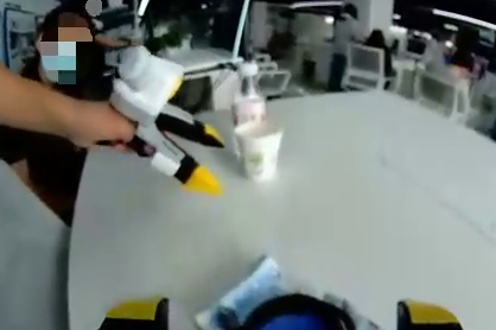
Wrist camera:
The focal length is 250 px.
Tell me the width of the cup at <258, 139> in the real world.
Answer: About 58 millimeters
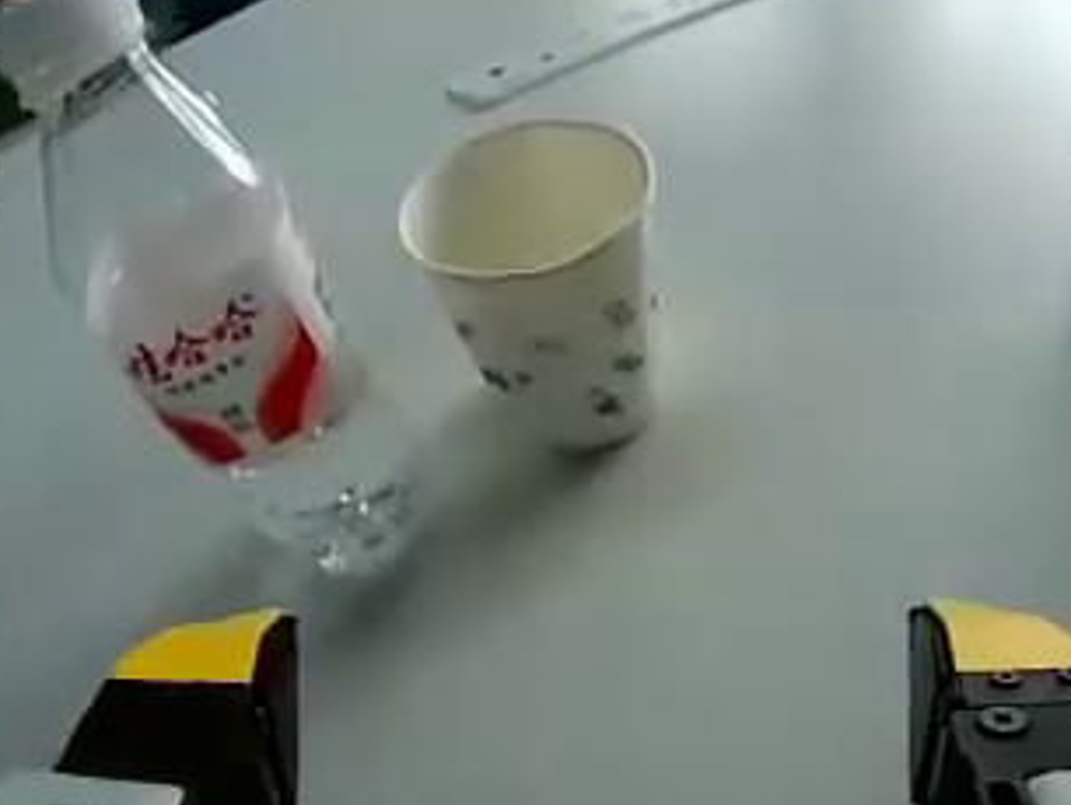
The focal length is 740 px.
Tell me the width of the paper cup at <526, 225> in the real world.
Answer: About 52 millimeters
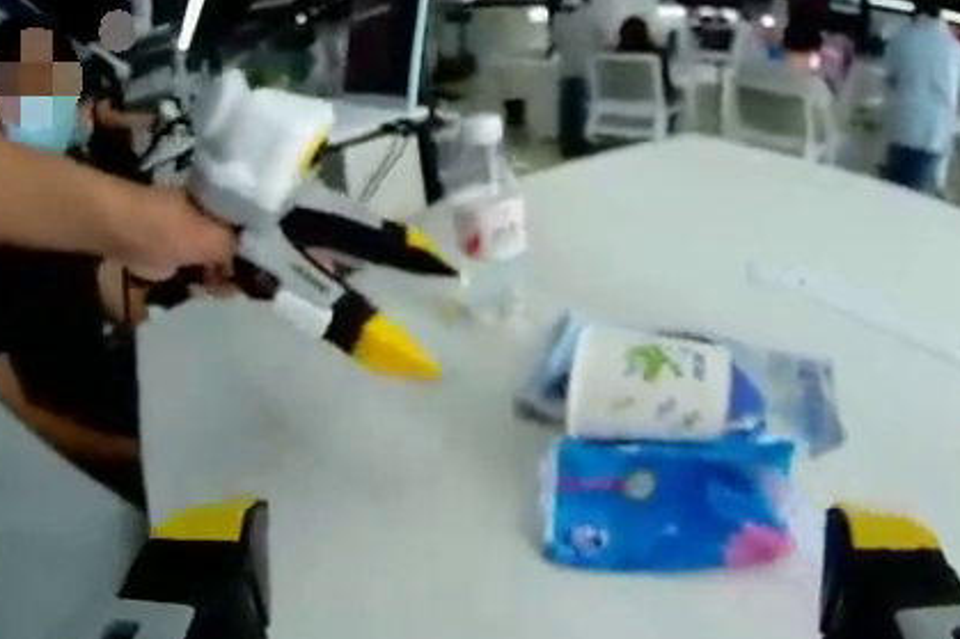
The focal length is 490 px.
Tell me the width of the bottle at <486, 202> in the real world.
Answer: About 55 millimeters
